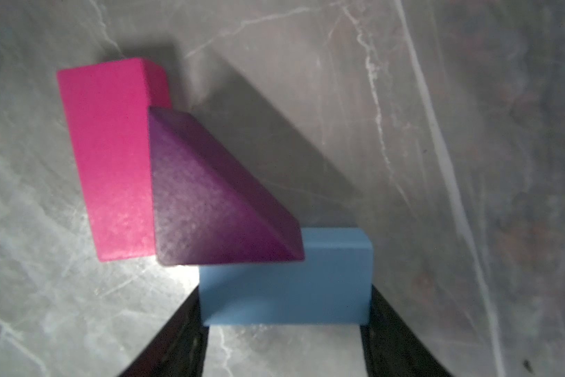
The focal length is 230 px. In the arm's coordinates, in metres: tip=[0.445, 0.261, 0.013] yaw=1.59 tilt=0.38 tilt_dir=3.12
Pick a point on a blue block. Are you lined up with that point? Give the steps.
Blue block: at (319, 289)
Spot straight below the gripper: (272, 299)
Offset right in the picture ≈ 0.015 m
Offset up in the picture ≈ 0.014 m
Picture right, in the arm's axes = (cos(yaw), sin(yaw)) = (cos(1.59), sin(1.59)) = (-0.019, 1.000)
Picture up, in the arm's axes = (-sin(yaw), cos(yaw)) = (-1.000, -0.019)
Move = offset right · picture right + offset up · picture up = 0.015 · (-0.019, 1.000) + 0.014 · (-1.000, -0.019) = (-0.014, 0.015) m
Goal = tip + move = (0.445, 0.261) + (-0.014, 0.015) = (0.431, 0.276) m
Length of the move = √((-0.014)² + 0.015²) = 0.021 m
Lined up (within 0.02 m)? 0.021 ≥ 0.02, so no
